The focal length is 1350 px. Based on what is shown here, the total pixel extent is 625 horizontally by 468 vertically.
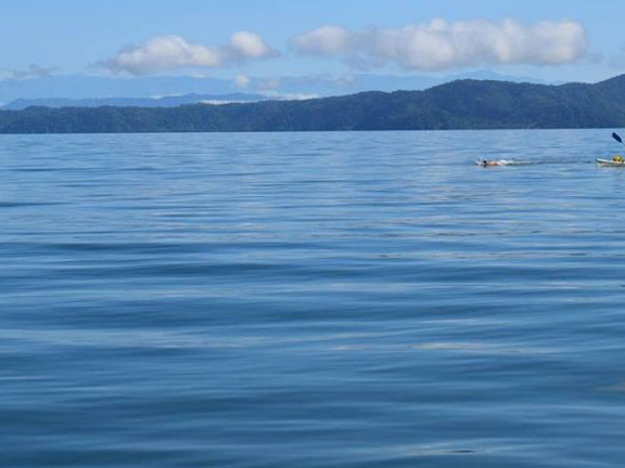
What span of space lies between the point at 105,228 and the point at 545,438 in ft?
84.6

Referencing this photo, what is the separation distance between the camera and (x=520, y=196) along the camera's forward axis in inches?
1991

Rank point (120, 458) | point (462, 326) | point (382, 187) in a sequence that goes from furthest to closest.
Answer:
point (382, 187)
point (462, 326)
point (120, 458)

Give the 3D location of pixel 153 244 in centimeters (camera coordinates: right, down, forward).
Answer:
(-373, 24, 3186)

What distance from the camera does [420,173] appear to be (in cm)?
7491

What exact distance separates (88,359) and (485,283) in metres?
9.14

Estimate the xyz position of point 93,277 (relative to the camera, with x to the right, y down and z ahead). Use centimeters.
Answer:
(-401, 81, 2496)

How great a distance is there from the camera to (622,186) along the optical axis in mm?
57249

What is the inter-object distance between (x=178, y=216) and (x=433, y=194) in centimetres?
1487

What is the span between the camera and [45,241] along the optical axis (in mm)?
32994

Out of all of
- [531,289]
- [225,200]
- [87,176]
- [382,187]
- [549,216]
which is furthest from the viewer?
[87,176]

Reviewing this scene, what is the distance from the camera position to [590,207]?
44.2 m

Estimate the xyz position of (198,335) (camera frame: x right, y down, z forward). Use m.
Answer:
(-1.53, 1.36, 18.12)

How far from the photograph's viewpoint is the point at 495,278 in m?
24.1

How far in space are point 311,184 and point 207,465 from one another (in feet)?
160

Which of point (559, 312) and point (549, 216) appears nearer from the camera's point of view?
point (559, 312)

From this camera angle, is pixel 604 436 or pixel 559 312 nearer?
pixel 604 436

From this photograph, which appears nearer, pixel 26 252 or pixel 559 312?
pixel 559 312

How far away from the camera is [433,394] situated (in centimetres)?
1398

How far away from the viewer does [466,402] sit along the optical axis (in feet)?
44.7

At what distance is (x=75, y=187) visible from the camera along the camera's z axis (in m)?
57.9

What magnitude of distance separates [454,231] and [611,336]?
57.6ft

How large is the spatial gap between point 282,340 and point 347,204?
28.9 metres
